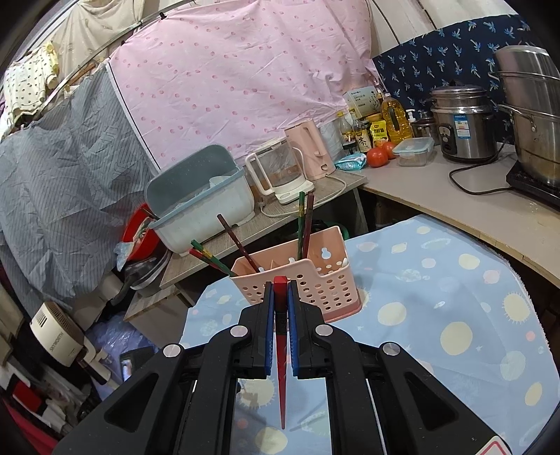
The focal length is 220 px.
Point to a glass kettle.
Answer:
[277,172]

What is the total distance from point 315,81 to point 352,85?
9.41 inches

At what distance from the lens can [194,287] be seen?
2.551 feet

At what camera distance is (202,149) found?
74.8 centimetres

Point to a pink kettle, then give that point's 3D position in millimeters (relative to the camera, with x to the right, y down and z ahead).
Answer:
(312, 147), at (118, -343, 793)

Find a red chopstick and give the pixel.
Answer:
(281, 368)

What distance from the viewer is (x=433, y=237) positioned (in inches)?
15.76

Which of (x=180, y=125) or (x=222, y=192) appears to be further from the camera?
(x=180, y=125)

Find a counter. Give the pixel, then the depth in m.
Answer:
(438, 189), 0.475 m

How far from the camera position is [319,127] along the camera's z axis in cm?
98.2

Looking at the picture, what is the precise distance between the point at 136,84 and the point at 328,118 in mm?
970

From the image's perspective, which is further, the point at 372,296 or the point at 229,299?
the point at 229,299

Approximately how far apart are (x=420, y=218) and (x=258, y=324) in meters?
0.548

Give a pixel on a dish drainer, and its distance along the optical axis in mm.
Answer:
(200, 200), 680 mm

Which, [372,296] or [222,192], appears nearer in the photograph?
[372,296]

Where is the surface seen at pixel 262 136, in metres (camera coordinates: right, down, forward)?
(-0.087, -0.450, 0.915)

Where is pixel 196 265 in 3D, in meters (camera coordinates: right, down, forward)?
(-0.274, 0.096, 0.659)

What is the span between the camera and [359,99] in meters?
0.951

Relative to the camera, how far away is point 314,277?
312mm

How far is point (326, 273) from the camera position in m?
0.378

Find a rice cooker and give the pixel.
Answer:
[462,126]

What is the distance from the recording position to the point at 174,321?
0.780 m

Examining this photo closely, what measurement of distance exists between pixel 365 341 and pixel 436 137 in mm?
907
